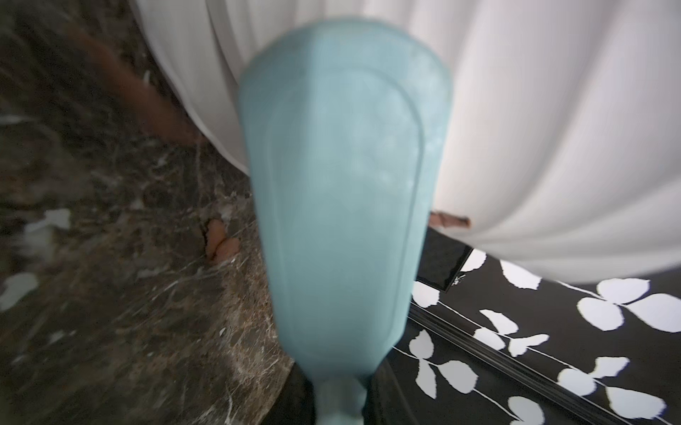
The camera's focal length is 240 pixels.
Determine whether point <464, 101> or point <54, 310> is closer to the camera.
Point <464, 101>
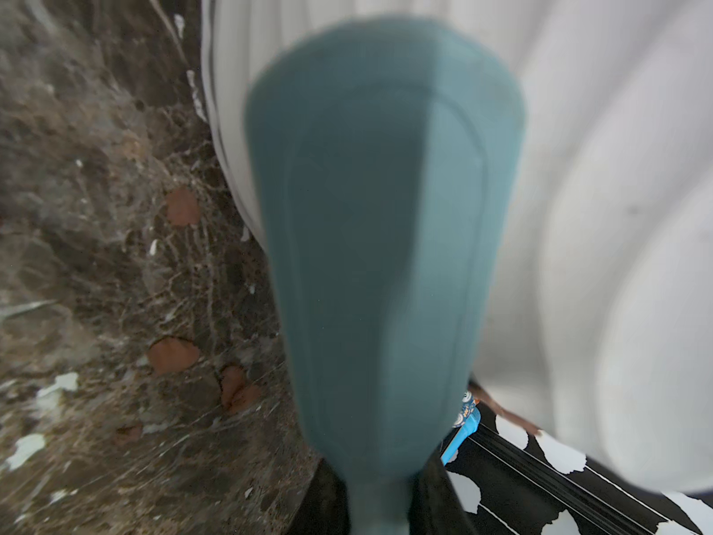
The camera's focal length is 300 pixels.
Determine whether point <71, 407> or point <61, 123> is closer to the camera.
Point <61, 123>
